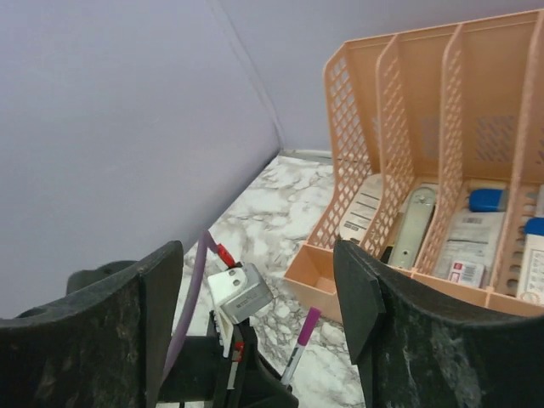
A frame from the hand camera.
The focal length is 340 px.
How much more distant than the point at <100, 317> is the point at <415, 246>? 406 mm
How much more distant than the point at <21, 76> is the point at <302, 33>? 124 mm
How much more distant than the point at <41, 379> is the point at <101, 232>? 569 mm
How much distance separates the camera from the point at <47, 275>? 579 mm
